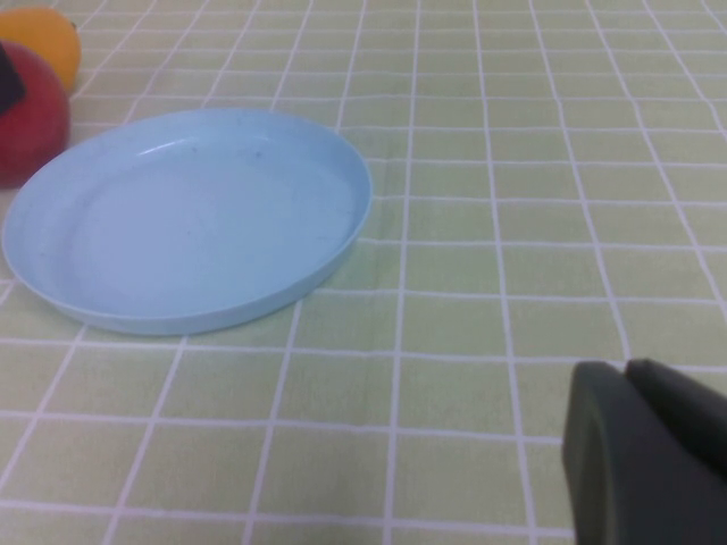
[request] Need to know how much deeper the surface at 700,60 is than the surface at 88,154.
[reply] Depth difference is 0.129 m.
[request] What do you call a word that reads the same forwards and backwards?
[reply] A word that reads the same in both directions is called a palindrome.
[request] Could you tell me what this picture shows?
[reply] A light blue plate sits on a greenish surface with a pale grid pattern, with a rounded red object and an orange-yellow one partly in view beside it and dark gripper parts at the edges.
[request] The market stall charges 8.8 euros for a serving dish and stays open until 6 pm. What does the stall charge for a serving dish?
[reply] The stall charges 8.8 euros for a serving dish.
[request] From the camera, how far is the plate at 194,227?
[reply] Estimated at 0.391 m.
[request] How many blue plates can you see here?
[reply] One
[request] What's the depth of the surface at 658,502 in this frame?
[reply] 0.073 m from the camera.
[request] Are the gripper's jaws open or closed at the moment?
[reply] They look open.
